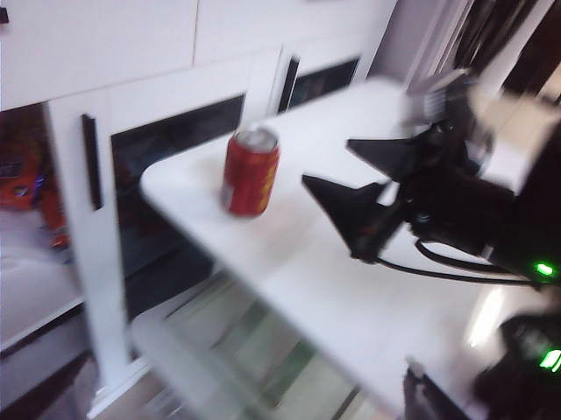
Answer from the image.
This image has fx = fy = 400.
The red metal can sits 15 inches from the gripper's fingertips.
